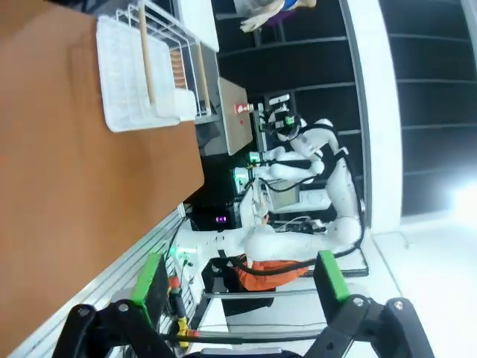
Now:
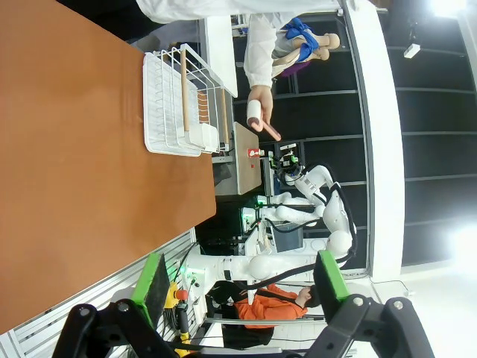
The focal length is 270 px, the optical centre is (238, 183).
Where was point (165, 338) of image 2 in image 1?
[161, 329]
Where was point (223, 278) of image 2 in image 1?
[218, 255]
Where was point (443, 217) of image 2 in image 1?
[441, 166]
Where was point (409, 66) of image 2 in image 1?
[401, 12]
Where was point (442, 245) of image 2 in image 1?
[441, 194]
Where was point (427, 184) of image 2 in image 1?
[424, 133]
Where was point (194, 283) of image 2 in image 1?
[187, 263]
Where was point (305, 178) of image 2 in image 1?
[302, 137]
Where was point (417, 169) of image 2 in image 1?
[414, 117]
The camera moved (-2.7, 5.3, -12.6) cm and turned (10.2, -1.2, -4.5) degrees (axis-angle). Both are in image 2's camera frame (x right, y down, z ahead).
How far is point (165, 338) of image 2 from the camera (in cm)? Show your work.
In image 1: (161, 329)
Lens distortion: too large to triangulate
Estimated depth: about 87.4 cm
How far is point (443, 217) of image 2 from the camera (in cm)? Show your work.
In image 1: (441, 166)
Lens distortion: too large to triangulate
Estimated depth: about 366.4 cm
